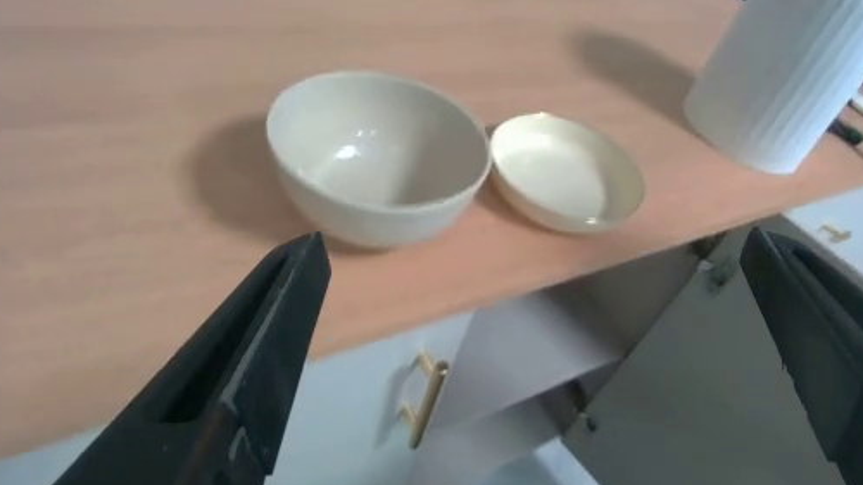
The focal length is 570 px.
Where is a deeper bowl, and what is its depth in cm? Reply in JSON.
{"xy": [378, 154], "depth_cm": 42.9}
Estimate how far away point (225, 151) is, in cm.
39.9
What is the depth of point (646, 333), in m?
0.811
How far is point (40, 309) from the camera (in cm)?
28.1
